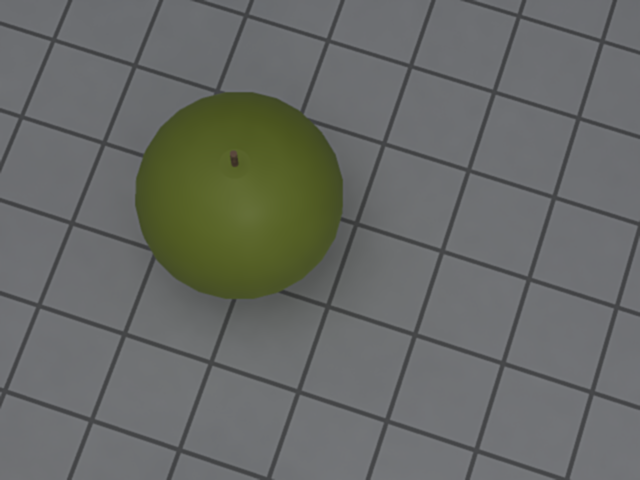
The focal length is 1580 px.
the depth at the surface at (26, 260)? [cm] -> 61.0 cm
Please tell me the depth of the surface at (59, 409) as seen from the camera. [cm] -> 59.3 cm
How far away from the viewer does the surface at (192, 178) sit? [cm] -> 54.7 cm
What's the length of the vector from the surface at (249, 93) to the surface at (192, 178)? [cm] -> 4.5 cm
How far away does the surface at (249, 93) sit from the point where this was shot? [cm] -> 57.3 cm
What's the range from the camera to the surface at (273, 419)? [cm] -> 59.2 cm
